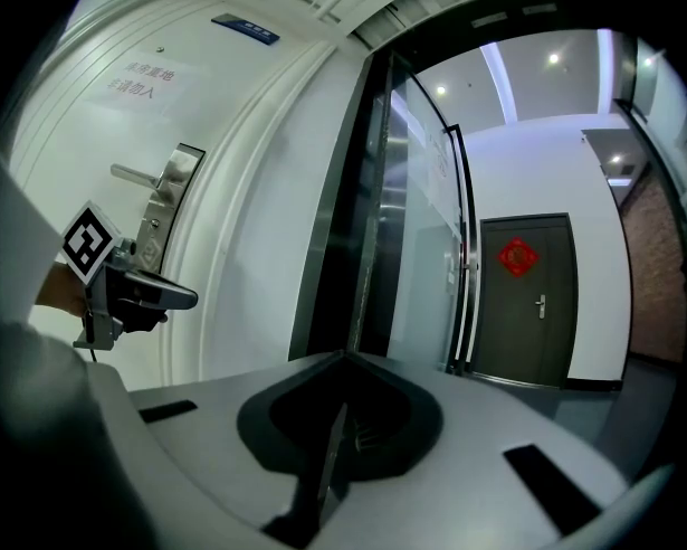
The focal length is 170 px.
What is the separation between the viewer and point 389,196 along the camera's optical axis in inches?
14.03

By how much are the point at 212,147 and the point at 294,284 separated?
392 mm

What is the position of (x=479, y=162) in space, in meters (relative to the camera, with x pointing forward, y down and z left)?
(2.240, -2.075, -2.522)

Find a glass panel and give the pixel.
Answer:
(417, 214)

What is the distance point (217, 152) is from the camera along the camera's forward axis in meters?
0.27

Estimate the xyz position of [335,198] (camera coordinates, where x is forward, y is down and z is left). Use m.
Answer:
(0.397, -0.191, 0.020)

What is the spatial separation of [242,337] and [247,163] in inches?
14.97

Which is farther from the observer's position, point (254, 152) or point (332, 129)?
point (332, 129)

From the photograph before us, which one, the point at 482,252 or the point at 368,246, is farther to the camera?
the point at 482,252

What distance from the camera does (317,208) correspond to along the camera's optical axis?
17.56 inches

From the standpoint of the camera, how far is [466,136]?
8.082 ft

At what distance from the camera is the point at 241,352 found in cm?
31.9

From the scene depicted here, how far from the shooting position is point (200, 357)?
25.6cm

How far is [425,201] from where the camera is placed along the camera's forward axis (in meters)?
0.52

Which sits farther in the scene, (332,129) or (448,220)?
(448,220)

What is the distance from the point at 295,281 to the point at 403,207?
0.33m

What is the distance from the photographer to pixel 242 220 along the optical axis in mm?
318

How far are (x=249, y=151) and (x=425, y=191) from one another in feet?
1.81
